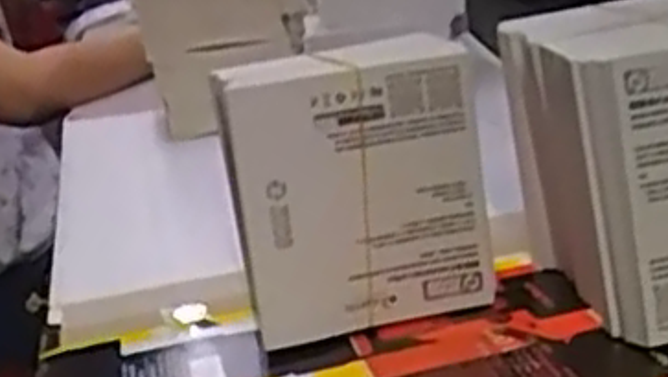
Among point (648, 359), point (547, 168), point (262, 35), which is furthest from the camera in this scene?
point (262, 35)

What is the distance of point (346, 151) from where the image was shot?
53.1 centimetres

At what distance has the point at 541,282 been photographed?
0.566 m

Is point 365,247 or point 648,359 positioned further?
point 365,247

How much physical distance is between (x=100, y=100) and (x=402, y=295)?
28.21 inches

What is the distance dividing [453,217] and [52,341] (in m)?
0.223

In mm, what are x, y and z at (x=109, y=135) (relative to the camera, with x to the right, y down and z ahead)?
(-216, -51, 1108)

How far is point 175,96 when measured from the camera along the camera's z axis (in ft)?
3.261

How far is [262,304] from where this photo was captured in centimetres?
54.8

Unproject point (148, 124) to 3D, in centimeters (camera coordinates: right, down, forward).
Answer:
(-17.4, -6.0, 107.5)

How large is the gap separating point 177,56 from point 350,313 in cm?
48.8

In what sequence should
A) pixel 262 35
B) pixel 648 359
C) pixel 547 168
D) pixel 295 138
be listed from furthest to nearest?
1. pixel 262 35
2. pixel 547 168
3. pixel 295 138
4. pixel 648 359

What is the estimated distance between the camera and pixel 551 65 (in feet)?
1.710

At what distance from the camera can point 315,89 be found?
518 millimetres

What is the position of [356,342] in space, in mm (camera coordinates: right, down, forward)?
(10, 73, 537)

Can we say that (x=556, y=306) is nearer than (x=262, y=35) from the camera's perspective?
Yes

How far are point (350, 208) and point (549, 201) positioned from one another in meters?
0.167

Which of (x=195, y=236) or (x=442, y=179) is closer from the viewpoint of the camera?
(x=442, y=179)

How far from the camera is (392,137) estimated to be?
0.535m

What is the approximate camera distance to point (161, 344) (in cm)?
57.6

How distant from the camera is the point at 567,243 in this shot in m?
0.660

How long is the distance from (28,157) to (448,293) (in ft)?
3.594
